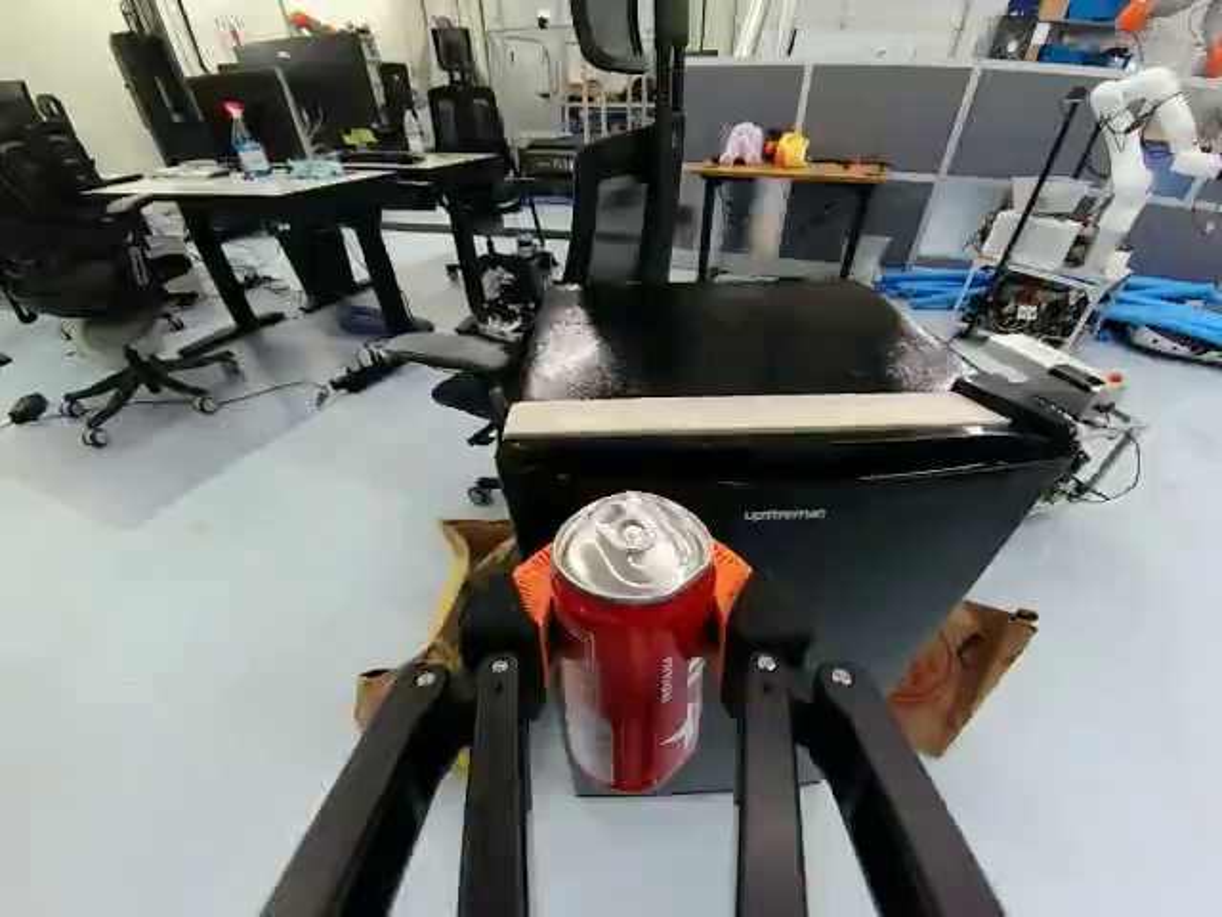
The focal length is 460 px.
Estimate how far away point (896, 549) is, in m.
0.422
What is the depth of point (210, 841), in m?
0.793
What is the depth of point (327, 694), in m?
1.005
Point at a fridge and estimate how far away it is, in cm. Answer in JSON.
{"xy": [812, 593], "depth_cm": 45.5}
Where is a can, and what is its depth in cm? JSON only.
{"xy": [629, 686], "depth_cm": 15.1}
